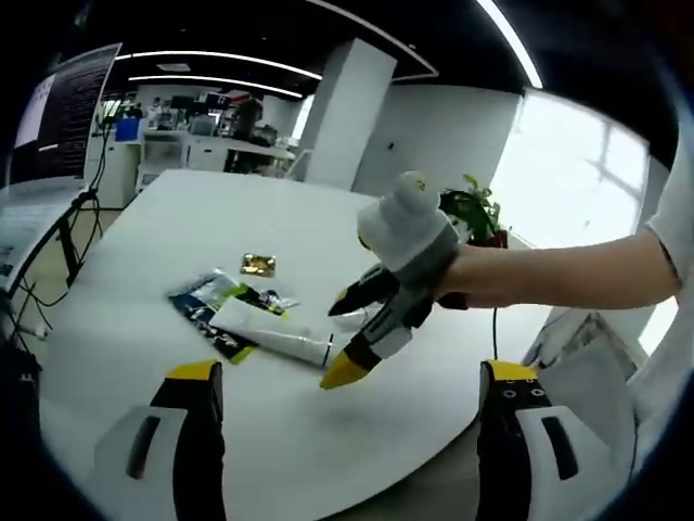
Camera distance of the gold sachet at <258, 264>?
About 0.410 metres.
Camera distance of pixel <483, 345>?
About 0.405 metres.
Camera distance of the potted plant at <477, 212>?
About 0.948 metres.
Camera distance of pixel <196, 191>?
About 0.621 metres.
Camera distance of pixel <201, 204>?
About 0.550 metres.
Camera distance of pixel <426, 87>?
About 2.761 metres.
